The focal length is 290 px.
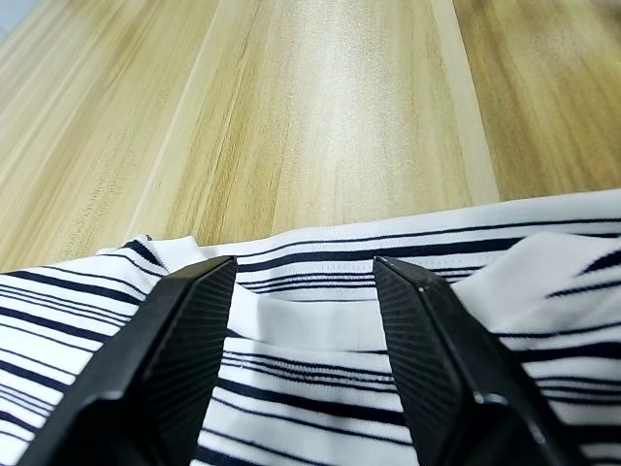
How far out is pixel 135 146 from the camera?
0.210m

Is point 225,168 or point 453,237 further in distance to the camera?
point 225,168

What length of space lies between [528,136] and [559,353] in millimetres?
80

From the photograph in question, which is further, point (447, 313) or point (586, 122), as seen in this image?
point (586, 122)

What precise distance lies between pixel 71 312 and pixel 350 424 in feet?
0.497

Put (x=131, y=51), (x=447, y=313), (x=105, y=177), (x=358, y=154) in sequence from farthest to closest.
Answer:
(x=131, y=51), (x=105, y=177), (x=358, y=154), (x=447, y=313)

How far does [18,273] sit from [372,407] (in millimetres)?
228

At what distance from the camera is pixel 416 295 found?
6.7 cm

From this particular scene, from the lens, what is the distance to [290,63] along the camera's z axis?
0.620ft

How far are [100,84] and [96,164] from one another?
13.1cm

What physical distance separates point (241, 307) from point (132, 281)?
6.6 cm

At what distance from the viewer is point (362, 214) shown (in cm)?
12.2

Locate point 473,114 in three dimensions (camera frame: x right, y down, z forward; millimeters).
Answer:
(68, -57, 124)

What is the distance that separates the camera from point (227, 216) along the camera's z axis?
14.8 centimetres

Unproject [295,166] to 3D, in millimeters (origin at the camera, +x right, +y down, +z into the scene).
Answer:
(-9, -42, 149)

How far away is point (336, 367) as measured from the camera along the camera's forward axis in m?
0.099

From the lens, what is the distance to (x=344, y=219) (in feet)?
0.404

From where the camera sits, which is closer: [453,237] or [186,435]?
[186,435]

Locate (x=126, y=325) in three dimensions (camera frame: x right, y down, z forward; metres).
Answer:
(-0.038, 0.016, 0.060)

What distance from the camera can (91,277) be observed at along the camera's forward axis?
15.8cm

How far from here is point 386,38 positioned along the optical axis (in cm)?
16.6

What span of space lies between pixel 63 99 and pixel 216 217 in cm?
30.0

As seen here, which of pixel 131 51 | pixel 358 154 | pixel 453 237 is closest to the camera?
pixel 453 237
